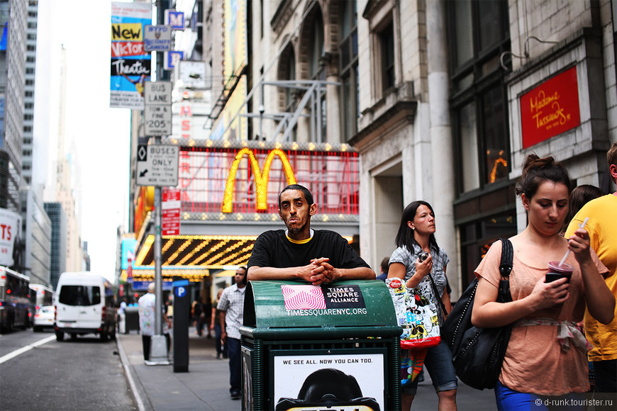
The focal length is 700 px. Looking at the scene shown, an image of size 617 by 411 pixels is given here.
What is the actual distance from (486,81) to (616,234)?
35.8 ft

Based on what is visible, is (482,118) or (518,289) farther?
(482,118)

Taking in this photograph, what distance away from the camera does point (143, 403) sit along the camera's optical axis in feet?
30.5

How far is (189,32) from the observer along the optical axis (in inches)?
2827

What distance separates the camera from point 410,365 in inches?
209

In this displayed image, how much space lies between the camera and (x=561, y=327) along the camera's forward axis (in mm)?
3482

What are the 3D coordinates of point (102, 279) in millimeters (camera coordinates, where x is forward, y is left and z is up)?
(31141, 9200, -3309)

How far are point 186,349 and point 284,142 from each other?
26.8ft

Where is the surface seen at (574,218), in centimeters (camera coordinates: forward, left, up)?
(402, -153, -8)

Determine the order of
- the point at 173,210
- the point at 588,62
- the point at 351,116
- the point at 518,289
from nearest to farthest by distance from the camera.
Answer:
the point at 518,289 → the point at 588,62 → the point at 173,210 → the point at 351,116

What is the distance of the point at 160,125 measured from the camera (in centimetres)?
1567

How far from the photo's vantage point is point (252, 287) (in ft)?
13.3

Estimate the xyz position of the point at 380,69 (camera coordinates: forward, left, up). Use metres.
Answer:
(18.95, -1.96, 3.69)

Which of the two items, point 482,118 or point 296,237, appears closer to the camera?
point 296,237

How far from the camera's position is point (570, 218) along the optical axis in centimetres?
550

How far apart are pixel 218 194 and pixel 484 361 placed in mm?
16831

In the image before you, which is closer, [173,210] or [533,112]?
[533,112]

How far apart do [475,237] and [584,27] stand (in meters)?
5.74

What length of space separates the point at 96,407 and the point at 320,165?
39.6 feet

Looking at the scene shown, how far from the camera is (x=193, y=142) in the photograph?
19234 millimetres

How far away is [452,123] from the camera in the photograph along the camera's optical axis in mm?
15891

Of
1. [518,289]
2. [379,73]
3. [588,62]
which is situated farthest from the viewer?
[379,73]

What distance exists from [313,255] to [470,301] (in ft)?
4.01
